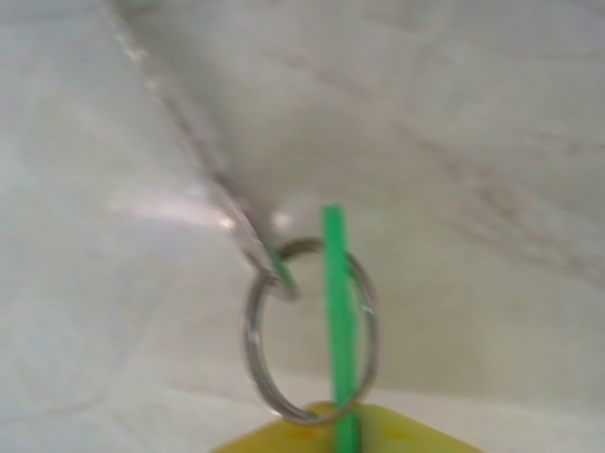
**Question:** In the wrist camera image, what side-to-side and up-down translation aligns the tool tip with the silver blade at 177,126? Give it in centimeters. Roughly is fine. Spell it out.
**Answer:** left by three centimetres, up by five centimetres

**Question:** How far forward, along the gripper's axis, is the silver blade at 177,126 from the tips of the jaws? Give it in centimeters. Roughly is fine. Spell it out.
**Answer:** two centimetres

